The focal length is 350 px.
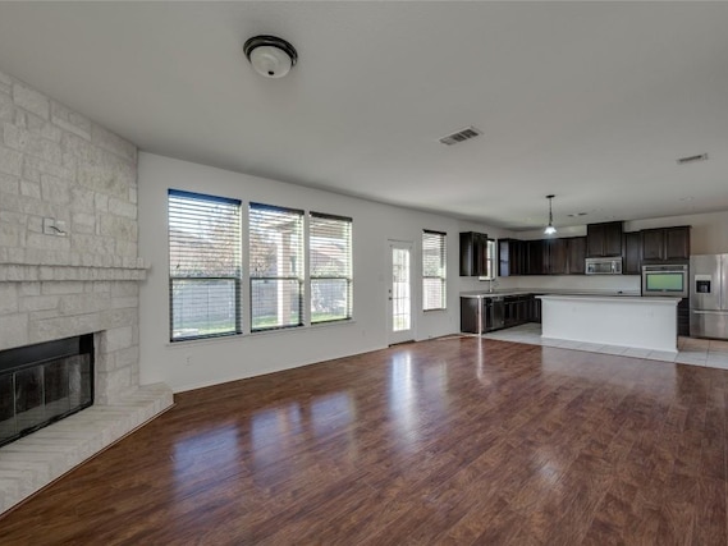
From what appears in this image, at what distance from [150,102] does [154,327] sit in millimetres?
2348

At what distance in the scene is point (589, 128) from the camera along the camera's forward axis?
10.8 feet

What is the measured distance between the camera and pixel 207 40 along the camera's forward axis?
80.2 inches

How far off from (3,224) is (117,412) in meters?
1.78

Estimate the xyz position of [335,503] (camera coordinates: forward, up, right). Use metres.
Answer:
(2.14, -1.40, -0.17)

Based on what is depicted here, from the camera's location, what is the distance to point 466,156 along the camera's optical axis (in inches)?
159

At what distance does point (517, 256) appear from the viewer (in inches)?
401

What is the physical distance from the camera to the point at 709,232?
7843mm

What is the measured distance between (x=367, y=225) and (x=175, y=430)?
4.24m

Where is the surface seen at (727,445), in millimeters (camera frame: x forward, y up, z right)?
(2858, -1372, 2882)

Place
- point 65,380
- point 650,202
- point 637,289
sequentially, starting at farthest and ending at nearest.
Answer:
point 637,289, point 650,202, point 65,380

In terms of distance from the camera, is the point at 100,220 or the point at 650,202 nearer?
the point at 100,220

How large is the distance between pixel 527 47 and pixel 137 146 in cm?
372

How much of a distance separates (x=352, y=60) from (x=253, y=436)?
117 inches

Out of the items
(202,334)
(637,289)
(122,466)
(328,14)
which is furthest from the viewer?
(637,289)

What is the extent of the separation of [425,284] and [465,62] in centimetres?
558

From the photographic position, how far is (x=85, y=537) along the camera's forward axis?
1846 mm

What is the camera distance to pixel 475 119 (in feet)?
10.1

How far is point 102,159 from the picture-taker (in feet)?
10.6

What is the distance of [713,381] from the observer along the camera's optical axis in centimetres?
451

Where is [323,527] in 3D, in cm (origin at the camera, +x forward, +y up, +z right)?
(194, -140, -23)

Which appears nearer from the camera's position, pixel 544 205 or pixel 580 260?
pixel 544 205

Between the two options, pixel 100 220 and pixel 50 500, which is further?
pixel 100 220
